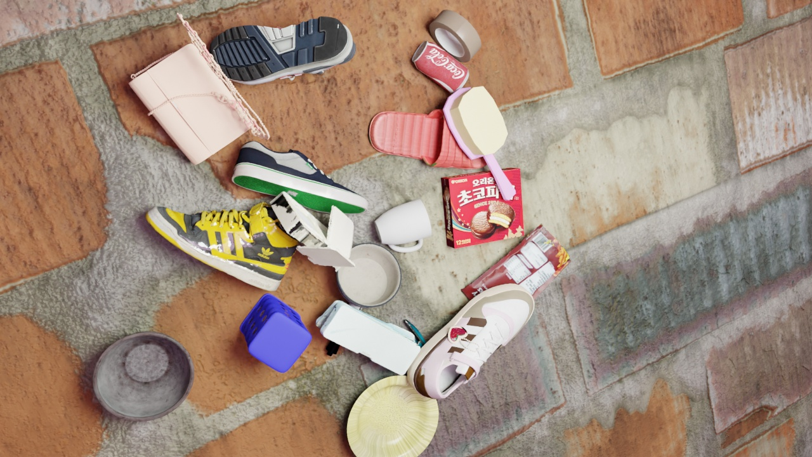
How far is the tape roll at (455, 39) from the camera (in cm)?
102.2
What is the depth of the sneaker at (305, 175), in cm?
98.0
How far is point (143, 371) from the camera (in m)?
0.904
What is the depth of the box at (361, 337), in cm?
104.3
